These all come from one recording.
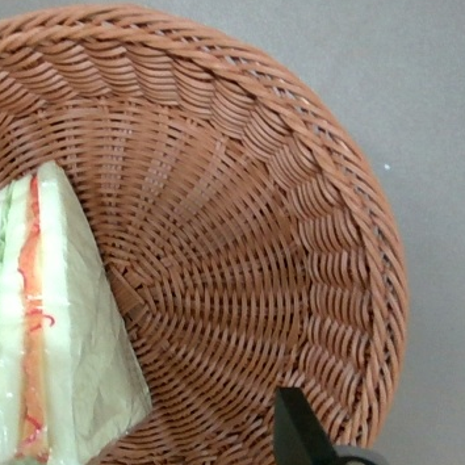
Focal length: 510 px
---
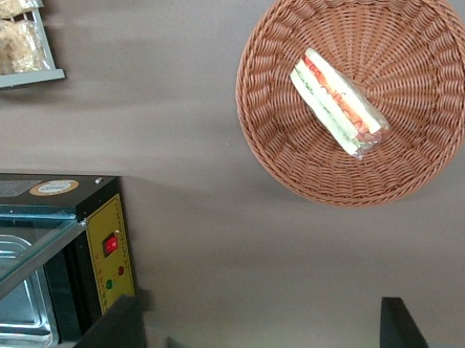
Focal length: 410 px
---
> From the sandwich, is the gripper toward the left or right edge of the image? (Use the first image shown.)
Right
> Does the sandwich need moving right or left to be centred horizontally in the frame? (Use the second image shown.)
Left
